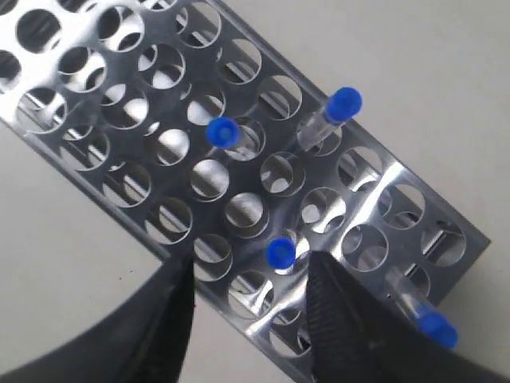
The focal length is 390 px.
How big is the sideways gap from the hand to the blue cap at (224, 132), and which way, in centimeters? left: 1.1 centimeters
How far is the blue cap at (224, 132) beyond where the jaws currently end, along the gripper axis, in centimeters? 4.8 centimeters
